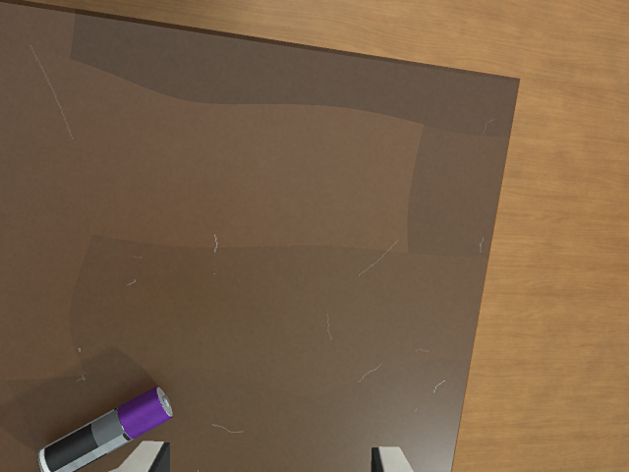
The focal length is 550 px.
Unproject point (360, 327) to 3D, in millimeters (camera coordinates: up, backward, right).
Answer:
(-41, -245, 21)

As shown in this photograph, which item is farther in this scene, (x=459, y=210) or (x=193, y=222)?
(x=459, y=210)

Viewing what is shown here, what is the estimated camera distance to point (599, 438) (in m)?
1.453

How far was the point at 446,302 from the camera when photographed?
255mm

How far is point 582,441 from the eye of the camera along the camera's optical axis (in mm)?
1439

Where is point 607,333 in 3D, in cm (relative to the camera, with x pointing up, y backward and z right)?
(-24.8, -138.4, 74.4)

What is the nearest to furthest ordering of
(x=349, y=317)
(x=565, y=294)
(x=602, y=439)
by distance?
(x=349, y=317) < (x=565, y=294) < (x=602, y=439)

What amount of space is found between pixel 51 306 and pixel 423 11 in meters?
1.039

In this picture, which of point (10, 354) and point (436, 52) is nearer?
point (10, 354)

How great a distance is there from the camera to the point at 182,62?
0.202m

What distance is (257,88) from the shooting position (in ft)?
0.692

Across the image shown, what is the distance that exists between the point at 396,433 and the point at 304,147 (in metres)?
0.144

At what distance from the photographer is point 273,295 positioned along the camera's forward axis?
23.1 centimetres

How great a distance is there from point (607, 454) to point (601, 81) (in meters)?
0.983

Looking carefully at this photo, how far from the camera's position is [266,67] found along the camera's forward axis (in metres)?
0.210

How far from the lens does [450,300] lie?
0.836 ft

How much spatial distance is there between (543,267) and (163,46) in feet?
4.096
